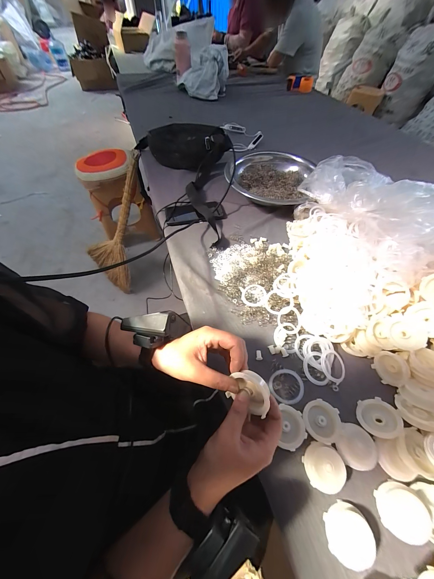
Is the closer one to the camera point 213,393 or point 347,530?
point 347,530

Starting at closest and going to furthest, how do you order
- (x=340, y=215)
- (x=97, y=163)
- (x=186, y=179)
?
(x=340, y=215), (x=186, y=179), (x=97, y=163)

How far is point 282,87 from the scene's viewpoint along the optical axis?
1.44 metres

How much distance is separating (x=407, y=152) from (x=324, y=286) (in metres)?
0.96

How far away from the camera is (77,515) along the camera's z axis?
23.7 cm

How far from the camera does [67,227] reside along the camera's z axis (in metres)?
1.69

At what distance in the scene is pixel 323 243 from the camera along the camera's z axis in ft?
1.56

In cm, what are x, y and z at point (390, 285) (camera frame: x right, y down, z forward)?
(33.8, -0.8, 40.6)

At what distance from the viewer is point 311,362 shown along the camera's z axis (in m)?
0.36

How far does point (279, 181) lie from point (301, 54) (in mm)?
1815

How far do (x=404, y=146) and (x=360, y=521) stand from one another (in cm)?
125.8

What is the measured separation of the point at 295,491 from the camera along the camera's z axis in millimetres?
279

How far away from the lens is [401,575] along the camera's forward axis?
24.1cm

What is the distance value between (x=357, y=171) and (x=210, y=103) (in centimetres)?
106.7

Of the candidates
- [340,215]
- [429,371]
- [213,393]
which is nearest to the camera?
[429,371]

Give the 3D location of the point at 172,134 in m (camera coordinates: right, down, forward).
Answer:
(-0.156, -0.548, 0.737)

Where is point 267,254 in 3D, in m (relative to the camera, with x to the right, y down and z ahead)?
(0.122, -0.085, 0.505)

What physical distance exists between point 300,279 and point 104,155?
1357 millimetres

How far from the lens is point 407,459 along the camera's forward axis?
277 millimetres

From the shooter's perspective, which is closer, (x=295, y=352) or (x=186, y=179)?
(x=295, y=352)

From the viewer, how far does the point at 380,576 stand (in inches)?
9.39

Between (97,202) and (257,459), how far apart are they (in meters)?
1.40
